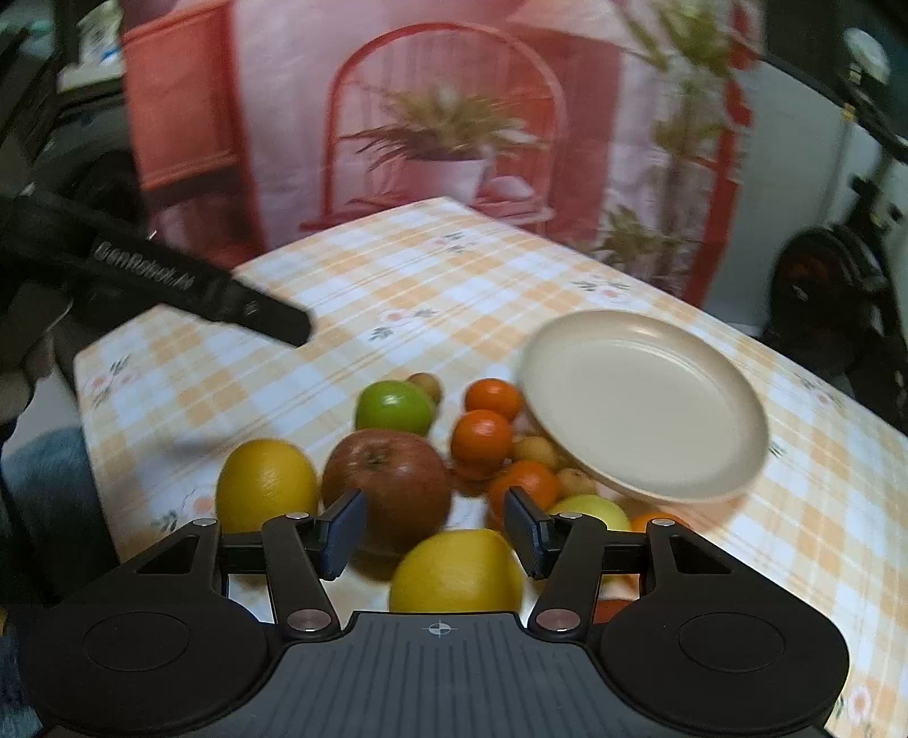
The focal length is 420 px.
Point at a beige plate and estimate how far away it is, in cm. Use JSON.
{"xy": [644, 403], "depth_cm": 28.8}
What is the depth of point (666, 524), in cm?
8.7
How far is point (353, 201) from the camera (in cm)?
66.5
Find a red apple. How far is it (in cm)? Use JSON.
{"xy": [402, 475], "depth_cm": 18.2}
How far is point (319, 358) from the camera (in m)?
0.330
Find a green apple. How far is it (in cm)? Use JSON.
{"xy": [395, 406], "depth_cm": 23.5}
